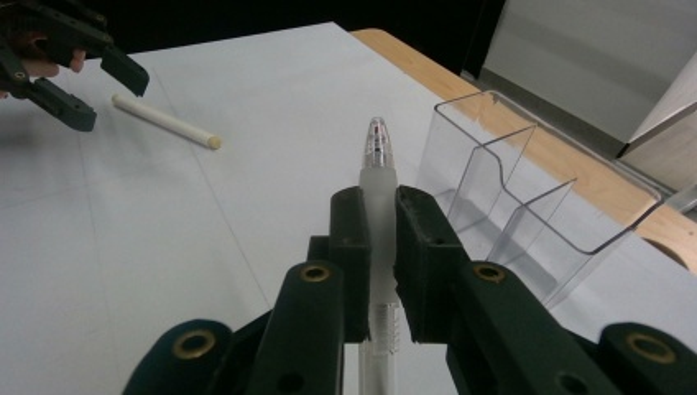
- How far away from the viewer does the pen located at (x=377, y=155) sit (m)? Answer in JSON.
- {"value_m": 0.094}
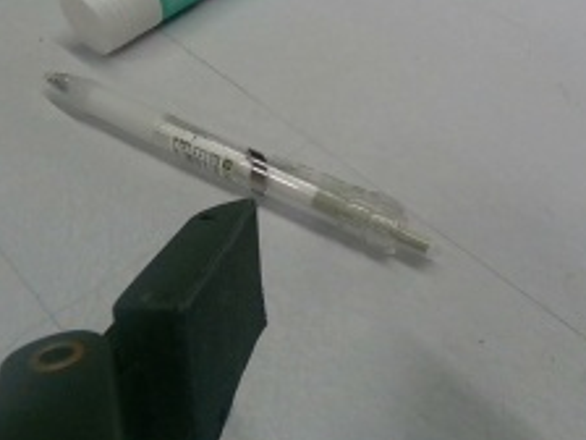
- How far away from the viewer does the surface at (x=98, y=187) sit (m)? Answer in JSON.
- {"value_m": 0.188}
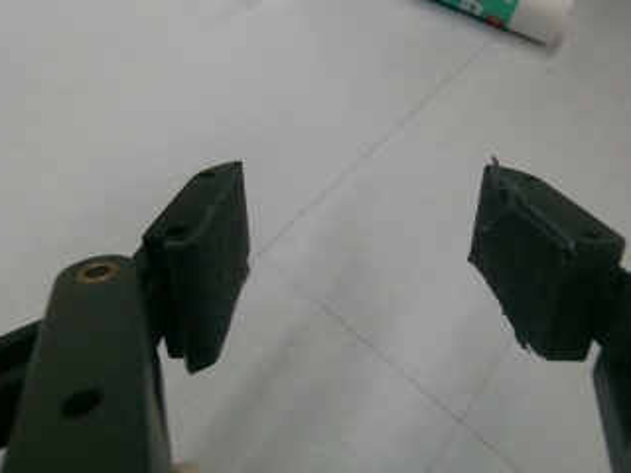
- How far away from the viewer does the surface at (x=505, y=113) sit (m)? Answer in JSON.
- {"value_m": 0.211}
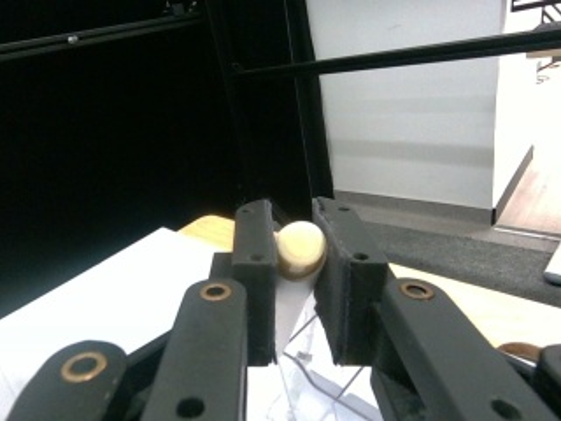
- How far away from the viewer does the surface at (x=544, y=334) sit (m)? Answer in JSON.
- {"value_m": 0.355}
